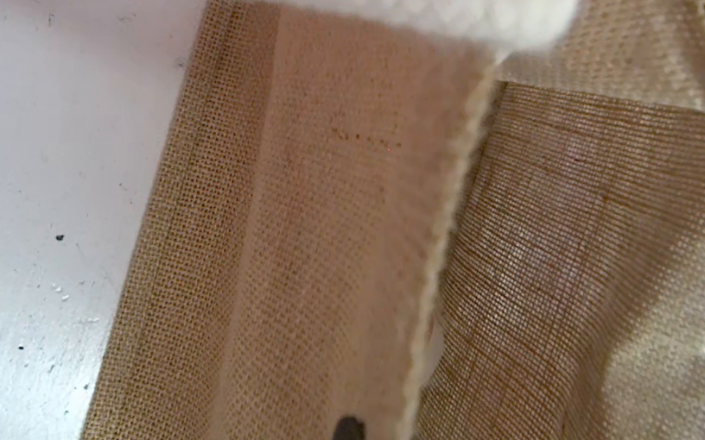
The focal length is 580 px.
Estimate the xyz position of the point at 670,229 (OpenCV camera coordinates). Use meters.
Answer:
(0.102, 0.002, 0.187)

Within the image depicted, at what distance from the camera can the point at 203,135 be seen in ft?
0.763

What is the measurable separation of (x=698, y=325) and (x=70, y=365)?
239 mm

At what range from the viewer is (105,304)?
0.259 metres

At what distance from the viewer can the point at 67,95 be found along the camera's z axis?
0.772 feet

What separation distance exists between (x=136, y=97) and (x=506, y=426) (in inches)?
7.69

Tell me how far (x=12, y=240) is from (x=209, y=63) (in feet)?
0.339

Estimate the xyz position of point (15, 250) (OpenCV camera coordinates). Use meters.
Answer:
(-0.136, 0.010, 0.240)

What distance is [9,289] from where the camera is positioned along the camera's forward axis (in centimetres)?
24.3

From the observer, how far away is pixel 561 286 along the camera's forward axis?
22.1cm

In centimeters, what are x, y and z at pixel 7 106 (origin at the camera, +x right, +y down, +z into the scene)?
(-13.7, -4.3, 22.7)

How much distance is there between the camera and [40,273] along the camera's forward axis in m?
0.246

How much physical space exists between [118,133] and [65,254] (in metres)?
0.052

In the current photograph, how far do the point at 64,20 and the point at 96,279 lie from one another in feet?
0.337

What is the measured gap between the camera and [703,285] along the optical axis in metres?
0.178

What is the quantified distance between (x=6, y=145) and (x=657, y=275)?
24.3 centimetres

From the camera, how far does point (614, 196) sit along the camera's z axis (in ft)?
0.671

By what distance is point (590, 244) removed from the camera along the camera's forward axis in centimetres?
21.2
